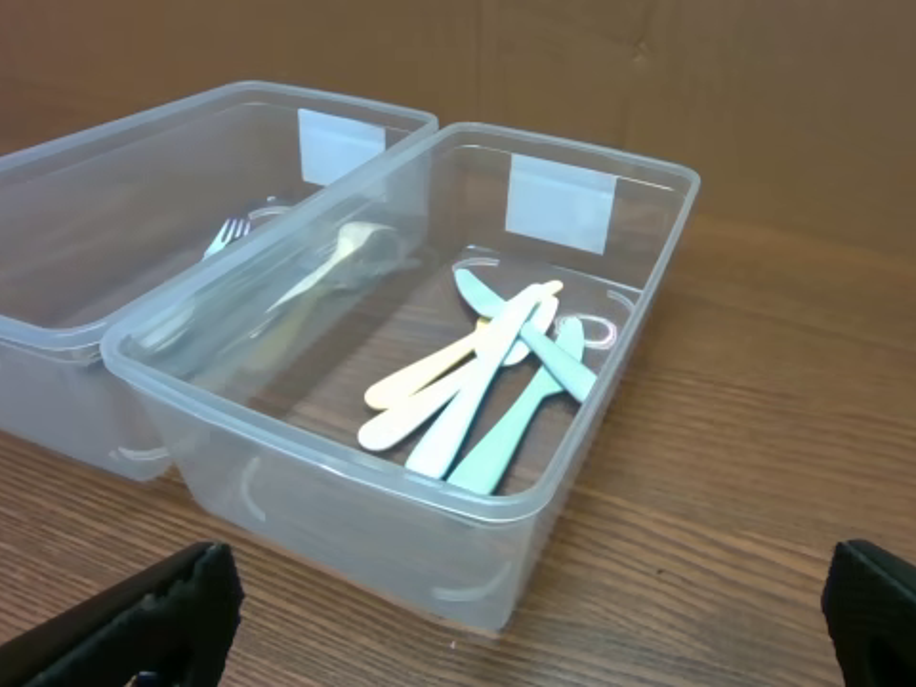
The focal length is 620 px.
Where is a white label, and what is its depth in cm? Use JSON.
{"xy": [556, 201], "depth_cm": 46.4}
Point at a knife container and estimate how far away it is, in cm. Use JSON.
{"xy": [397, 485], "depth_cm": 19.4}
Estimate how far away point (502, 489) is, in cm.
31.1
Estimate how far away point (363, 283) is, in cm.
44.4
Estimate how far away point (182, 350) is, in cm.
27.5
